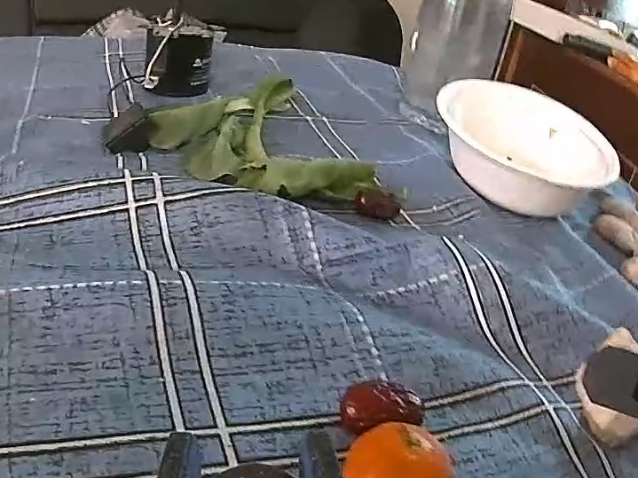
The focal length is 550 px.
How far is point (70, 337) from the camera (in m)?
0.201
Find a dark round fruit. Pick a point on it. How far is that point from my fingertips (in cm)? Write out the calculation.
Where the fingertips would meet: at (249, 448), depth ~ 13.1 cm
Dark round fruit: at (368, 403), depth ~ 18.5 cm
Ahead = object depth - fingertip depth = 18.5 - 13.1 = 5.4 cm
Right of the fingertips ~ 4.1 cm
Down from the fingertips ~ -0.1 cm
Total distance = sqrt(ahead**2 + right**2 + down**2) = sqrt(5.4**2 + 4.1**2 + (-0.1)**2) = 6.8 cm
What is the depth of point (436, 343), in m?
0.228
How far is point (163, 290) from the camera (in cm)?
22.3
